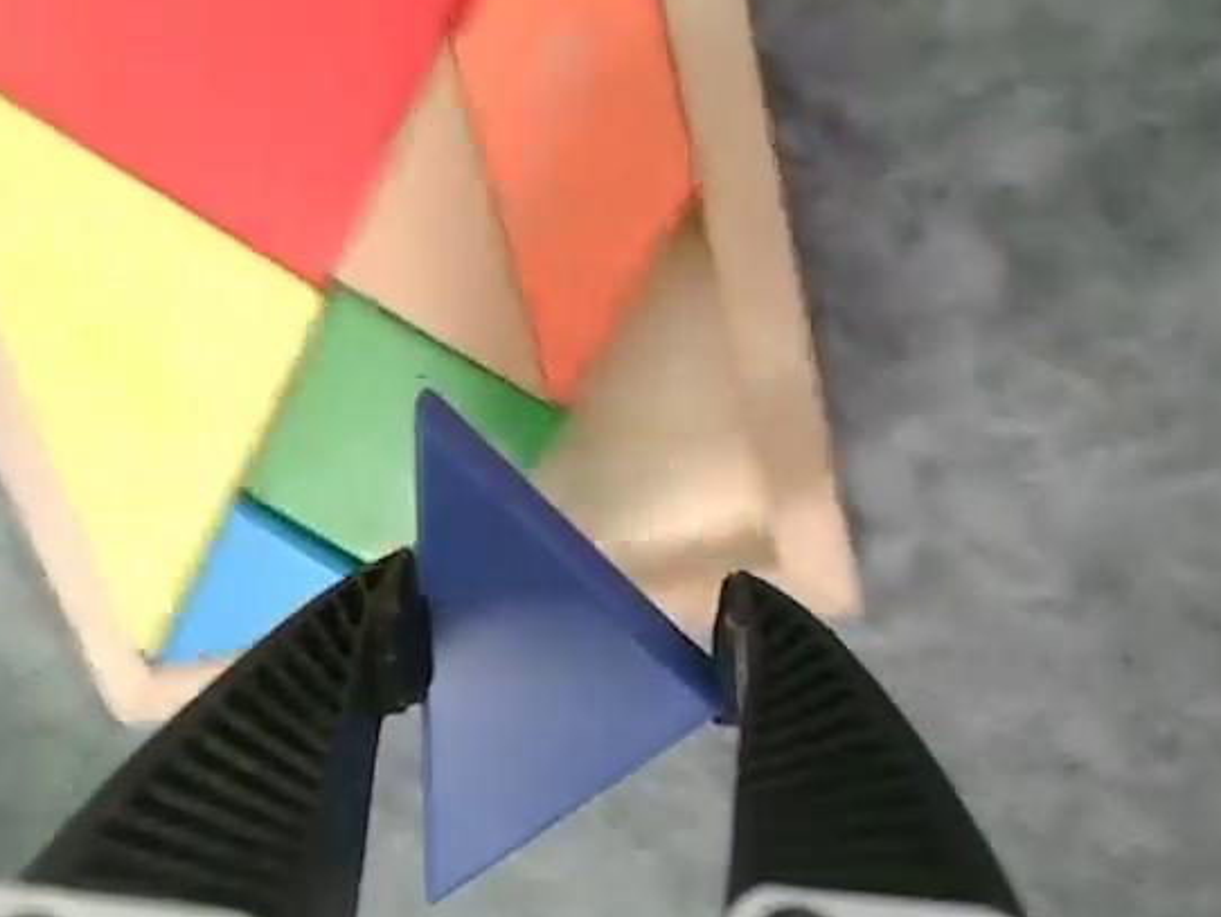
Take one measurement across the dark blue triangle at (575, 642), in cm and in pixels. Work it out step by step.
Physical size ≈ 3.1 cm
Edge pixels: (431, 646), (688, 639)
Size in the image = √((688 - 431)² + (646 - 639)²) = 257 px
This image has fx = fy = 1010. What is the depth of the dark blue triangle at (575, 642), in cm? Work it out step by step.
Depth = focal length · physical size / size in the image = 1010 · 3.1 / 257 = 12.2 cm
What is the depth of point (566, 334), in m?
0.137
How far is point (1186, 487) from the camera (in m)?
0.140
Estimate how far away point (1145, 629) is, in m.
0.147
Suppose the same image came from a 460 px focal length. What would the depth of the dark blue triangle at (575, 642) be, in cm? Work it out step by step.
Depth = focal length · physical size / size in the image = 460 · 3.1 / 257 = 5.5 cm
